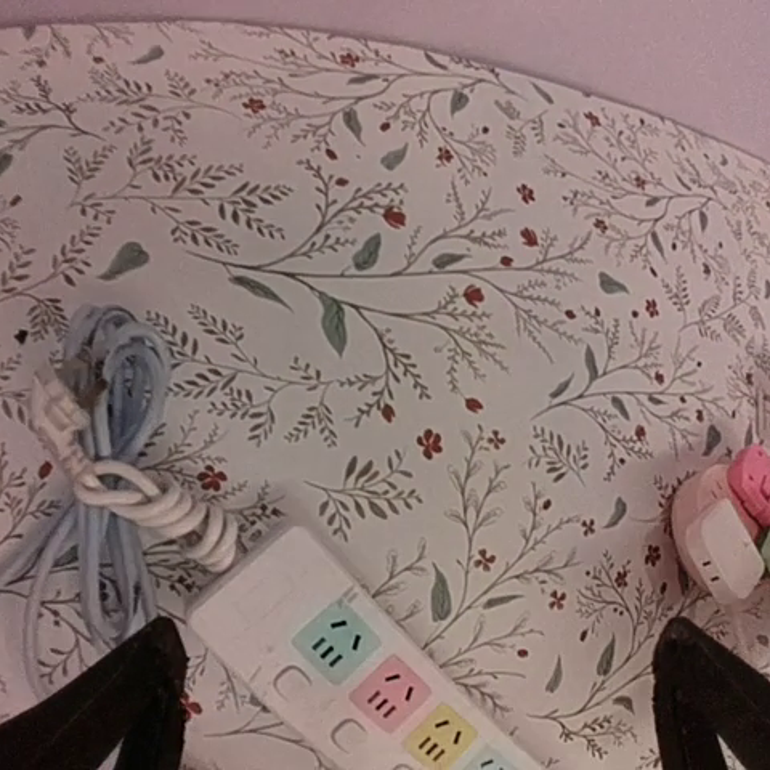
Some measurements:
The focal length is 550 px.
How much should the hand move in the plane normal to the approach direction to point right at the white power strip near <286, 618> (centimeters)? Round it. left: 6 centimeters, then down: 12 centimeters
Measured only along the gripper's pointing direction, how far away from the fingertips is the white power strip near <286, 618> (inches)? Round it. 4 inches
